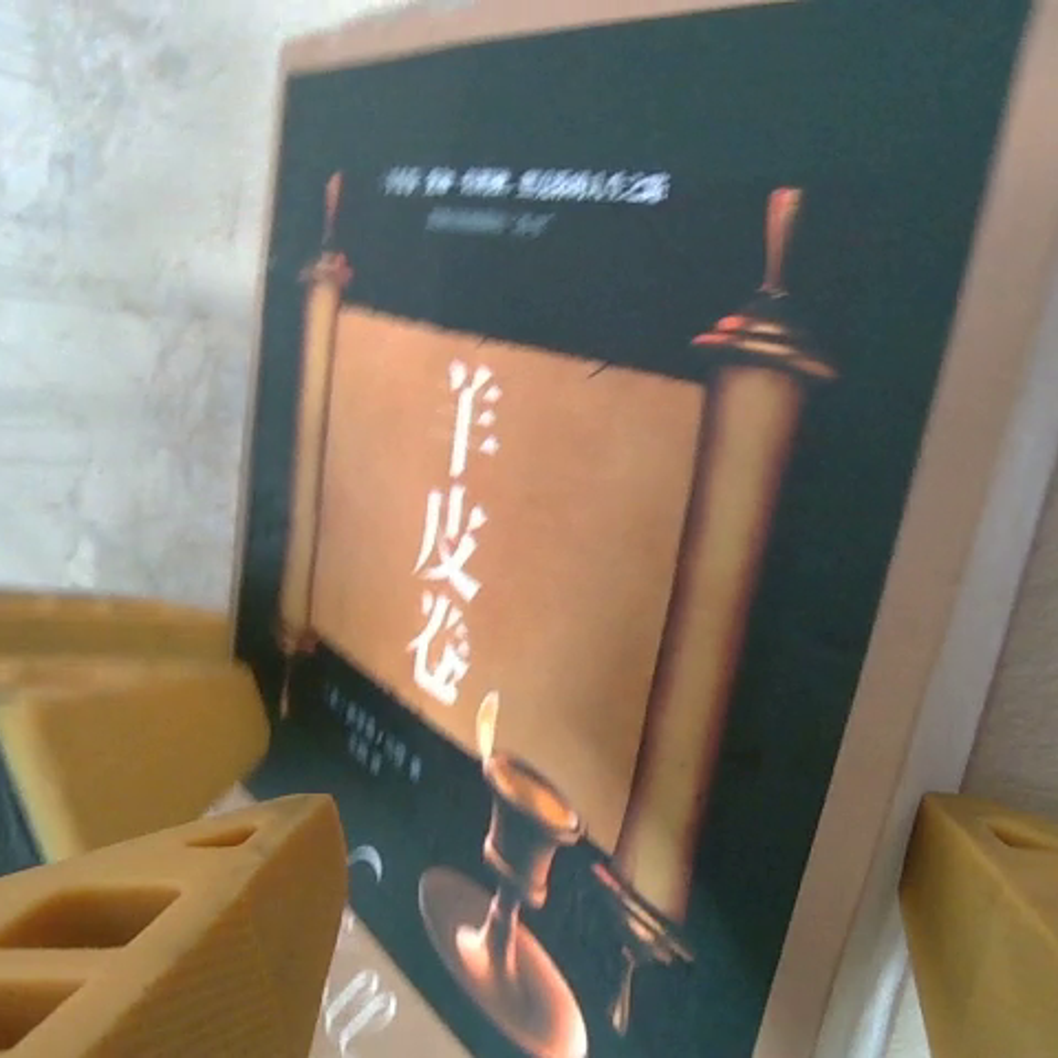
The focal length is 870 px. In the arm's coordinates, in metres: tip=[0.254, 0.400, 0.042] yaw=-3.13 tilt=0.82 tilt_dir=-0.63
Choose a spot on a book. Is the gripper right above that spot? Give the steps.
Book: pixel (677, 320)
Where the gripper would land: (668, 817)
Offset right in the picture: about 0.002 m
Offset up in the picture: about 0.057 m
Picture right, in the arm's axes = (cos(yaw), sin(yaw)) = (cos(-3.13), sin(-3.13)) = (-1.000, -0.012)
Picture up, in the arm's axes = (-sin(yaw), cos(yaw)) = (0.012, -1.000)
Move = offset right * picture right + offset up * picture up = 0.002 * (-1.000, -0.012) + 0.057 * (0.012, -1.000) = (-0.001, -0.057) m
Target = tip + move = (0.254, 0.400) + (-0.001, -0.057) = (0.253, 0.343) m
Distance to move = sqrt((-0.001)^2 + (-0.057)^2) = 0.057 m
Lined up (within 0.02 m)? 0.057 >= 0.02, so no
